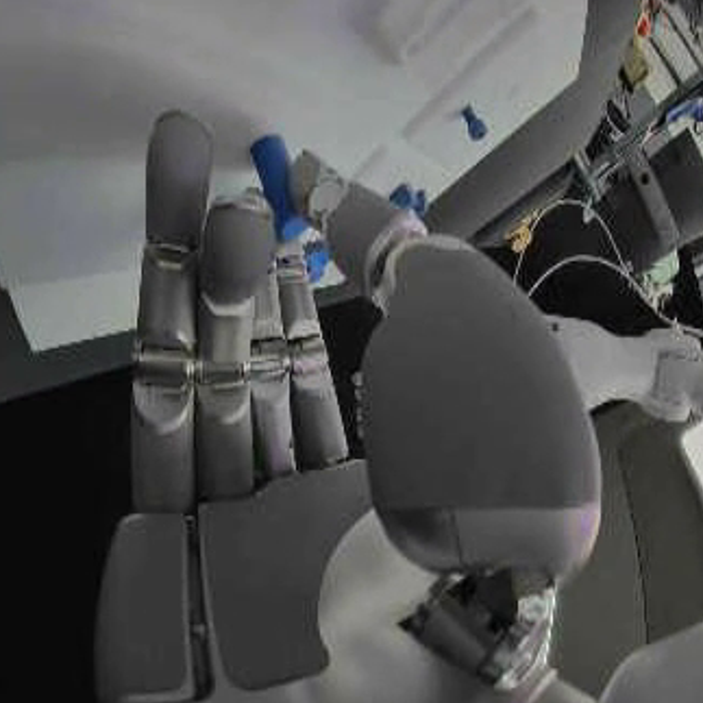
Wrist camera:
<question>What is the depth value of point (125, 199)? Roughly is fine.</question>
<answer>10 cm</answer>
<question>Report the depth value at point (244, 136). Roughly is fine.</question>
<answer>11 cm</answer>
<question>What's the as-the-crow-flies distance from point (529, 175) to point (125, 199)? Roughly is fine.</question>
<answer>61 cm</answer>
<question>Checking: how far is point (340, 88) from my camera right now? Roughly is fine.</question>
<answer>12 cm</answer>
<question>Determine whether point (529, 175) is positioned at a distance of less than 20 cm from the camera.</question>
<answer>no</answer>
